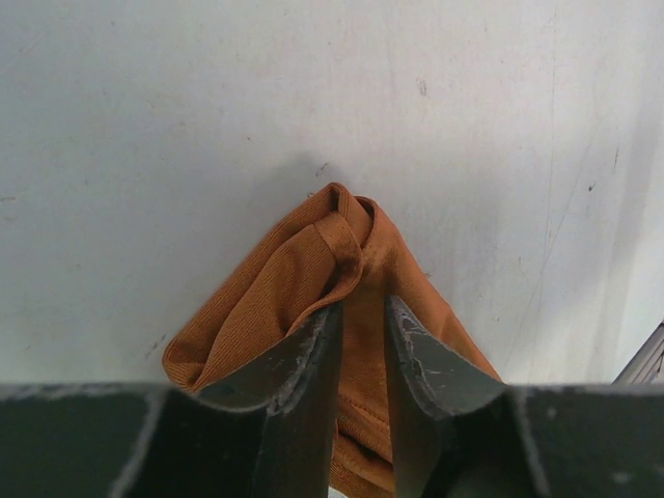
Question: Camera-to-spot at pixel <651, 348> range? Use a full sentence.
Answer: The picture puts the spot at pixel <651, 348> at a depth of 23.7 in.

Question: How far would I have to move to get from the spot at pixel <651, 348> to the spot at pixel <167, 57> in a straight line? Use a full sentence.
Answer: The distance of the spot at pixel <651, 348> from the spot at pixel <167, 57> is about 28.5 in.

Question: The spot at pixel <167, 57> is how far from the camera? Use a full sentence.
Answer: The picture puts the spot at pixel <167, 57> at a depth of 4.2 in.

